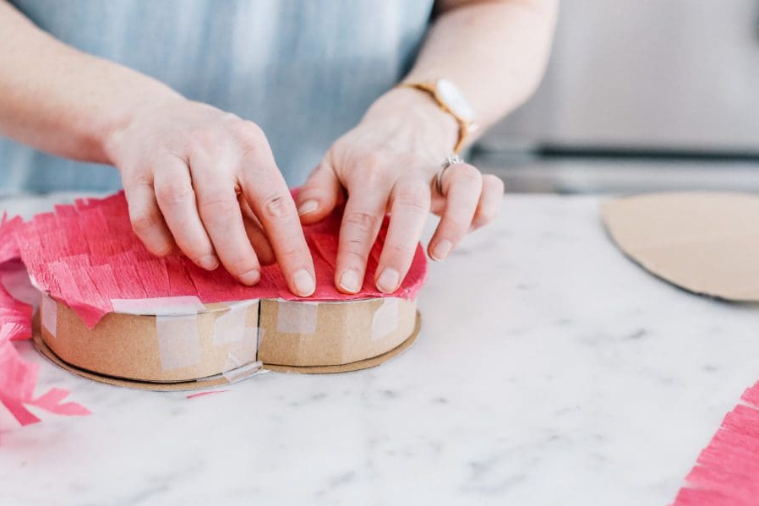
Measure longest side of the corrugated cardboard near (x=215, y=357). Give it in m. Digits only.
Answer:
0.248
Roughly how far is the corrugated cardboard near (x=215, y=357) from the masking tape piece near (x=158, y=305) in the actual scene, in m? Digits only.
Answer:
0.051
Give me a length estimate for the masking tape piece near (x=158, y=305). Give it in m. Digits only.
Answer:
0.058
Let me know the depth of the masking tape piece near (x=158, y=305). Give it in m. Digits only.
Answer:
0.777
